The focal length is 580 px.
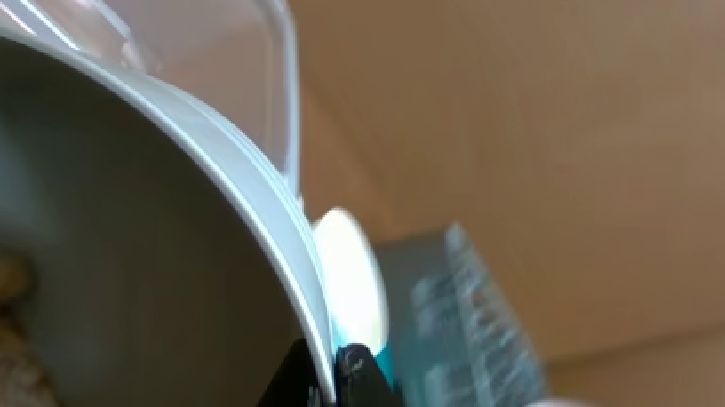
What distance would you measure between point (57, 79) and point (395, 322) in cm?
54.0

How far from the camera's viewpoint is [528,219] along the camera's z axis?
2.972ft

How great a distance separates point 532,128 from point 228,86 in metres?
0.512

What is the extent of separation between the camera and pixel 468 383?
561 mm

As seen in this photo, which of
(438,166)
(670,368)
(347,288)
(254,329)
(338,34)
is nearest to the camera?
(254,329)

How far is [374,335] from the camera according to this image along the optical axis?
49.3 cm

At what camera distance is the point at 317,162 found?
0.622 metres

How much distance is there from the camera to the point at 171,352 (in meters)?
0.129

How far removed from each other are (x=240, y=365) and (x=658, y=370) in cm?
128.5

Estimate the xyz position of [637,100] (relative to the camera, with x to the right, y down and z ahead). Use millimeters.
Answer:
(343, -130, 733)

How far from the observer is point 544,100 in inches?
28.61

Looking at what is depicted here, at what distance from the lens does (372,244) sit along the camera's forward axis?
0.710 meters

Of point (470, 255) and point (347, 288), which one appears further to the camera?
point (470, 255)

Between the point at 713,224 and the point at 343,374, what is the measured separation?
3.323 ft

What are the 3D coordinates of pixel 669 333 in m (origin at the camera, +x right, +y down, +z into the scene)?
(0.605, 0.255, 1.191)

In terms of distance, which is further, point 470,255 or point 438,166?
point 438,166

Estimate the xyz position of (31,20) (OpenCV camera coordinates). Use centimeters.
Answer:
(-17.6, -9.7, 28.9)

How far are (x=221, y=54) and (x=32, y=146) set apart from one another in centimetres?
26.2

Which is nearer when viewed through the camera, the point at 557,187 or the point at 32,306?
the point at 32,306

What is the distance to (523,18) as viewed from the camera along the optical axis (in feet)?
2.087

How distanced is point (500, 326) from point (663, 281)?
36.7 centimetres

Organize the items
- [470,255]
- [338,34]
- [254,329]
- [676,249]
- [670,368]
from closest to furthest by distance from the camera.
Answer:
[254,329], [338,34], [470,255], [676,249], [670,368]

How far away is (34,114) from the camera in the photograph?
0.379ft
